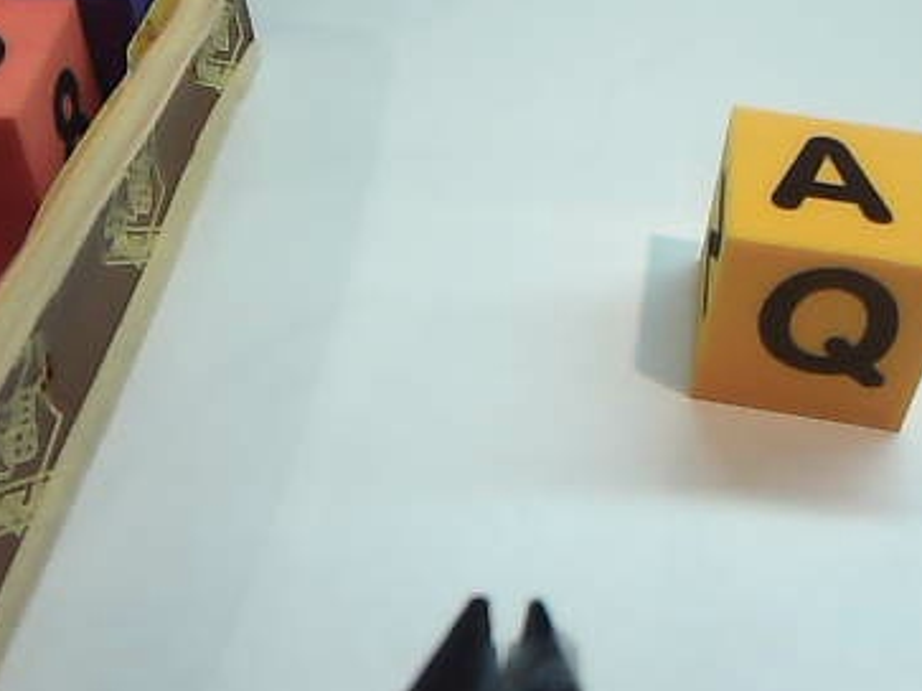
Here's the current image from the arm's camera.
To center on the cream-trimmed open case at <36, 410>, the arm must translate left.
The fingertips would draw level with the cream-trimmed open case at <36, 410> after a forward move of 0.109 metres.
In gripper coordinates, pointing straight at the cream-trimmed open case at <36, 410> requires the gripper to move down.
